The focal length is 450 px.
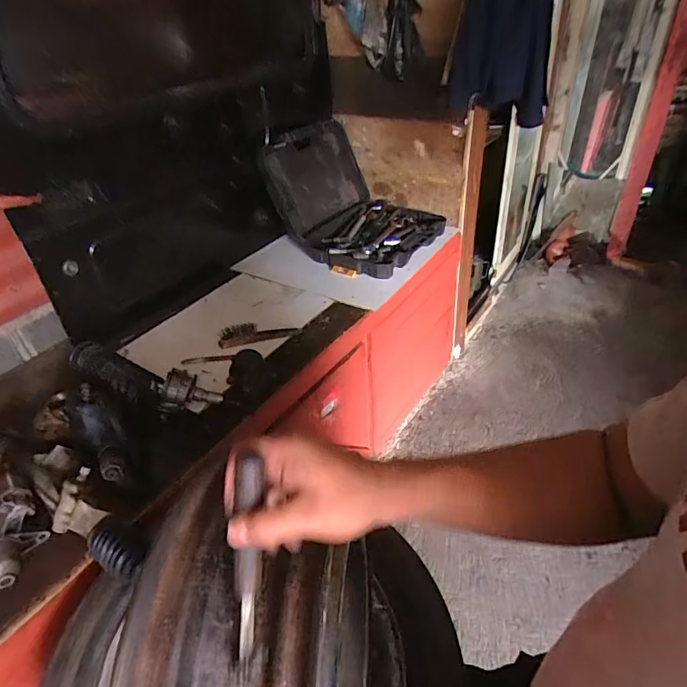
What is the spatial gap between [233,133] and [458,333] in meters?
1.14

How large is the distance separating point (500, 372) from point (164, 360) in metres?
1.41

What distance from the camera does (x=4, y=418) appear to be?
987 mm

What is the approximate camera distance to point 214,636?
350mm

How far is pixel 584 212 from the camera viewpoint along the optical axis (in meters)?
2.42

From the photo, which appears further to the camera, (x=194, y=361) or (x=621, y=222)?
(x=621, y=222)

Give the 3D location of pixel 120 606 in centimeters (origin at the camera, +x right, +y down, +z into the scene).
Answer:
(-31.8, 37.5, 64.3)

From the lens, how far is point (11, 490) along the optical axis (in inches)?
28.72

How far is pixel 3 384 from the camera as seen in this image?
107.2 cm

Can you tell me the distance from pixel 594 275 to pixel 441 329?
1.07 metres

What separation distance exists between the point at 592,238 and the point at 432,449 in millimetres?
1580

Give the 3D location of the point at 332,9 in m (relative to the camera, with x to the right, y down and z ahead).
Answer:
(-0.037, -1.097, 1.480)

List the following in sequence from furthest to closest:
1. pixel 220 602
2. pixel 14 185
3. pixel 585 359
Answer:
pixel 585 359, pixel 14 185, pixel 220 602

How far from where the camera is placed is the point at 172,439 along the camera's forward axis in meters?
0.98

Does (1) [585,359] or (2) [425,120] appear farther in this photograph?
(1) [585,359]

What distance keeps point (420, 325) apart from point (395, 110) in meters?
1.00

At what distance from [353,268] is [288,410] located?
1.744ft

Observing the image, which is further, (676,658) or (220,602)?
(220,602)

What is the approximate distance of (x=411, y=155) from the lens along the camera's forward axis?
1.57 metres

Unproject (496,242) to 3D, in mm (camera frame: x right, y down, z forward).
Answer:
(786, -520, 2320)

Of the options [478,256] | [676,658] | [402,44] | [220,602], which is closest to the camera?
[676,658]

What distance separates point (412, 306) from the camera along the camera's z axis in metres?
1.57

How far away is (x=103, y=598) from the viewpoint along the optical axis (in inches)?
25.41
